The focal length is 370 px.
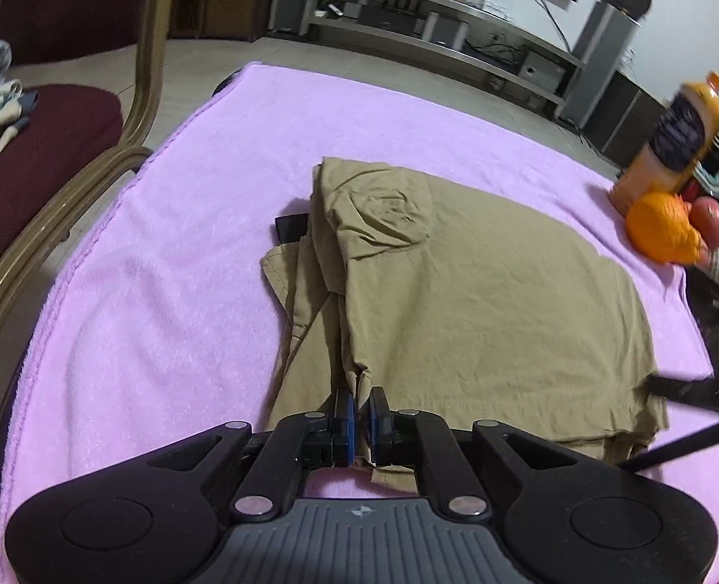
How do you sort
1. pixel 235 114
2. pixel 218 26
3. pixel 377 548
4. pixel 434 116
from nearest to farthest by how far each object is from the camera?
pixel 377 548
pixel 235 114
pixel 434 116
pixel 218 26

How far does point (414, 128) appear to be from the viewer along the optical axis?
416mm

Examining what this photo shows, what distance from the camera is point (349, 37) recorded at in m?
1.863

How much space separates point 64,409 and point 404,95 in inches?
21.26

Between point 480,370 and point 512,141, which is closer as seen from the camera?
point 480,370

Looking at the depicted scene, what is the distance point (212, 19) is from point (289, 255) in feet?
7.267

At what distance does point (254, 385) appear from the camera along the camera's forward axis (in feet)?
0.597

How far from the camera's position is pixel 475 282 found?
0.206m

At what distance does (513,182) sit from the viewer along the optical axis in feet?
1.294

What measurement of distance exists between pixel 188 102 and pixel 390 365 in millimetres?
1414

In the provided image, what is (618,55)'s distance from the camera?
1.451m

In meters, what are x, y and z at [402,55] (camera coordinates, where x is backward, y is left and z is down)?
(-1.893, -0.254, -1.459)

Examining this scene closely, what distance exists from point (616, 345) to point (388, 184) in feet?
0.668

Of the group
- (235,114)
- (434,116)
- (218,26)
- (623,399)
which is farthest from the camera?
(218,26)

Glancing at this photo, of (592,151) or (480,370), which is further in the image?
(592,151)

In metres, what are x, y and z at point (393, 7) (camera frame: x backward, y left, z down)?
(-1.695, -0.197, -1.719)

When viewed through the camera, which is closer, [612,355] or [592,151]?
[612,355]

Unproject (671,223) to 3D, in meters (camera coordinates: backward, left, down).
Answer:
(-0.337, -0.400, -0.097)

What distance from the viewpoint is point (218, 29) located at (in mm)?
1613

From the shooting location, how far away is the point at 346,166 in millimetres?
231

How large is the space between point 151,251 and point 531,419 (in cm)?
25.2

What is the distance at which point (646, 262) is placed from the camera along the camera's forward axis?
15.03 inches

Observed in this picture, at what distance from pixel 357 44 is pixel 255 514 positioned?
2419 millimetres
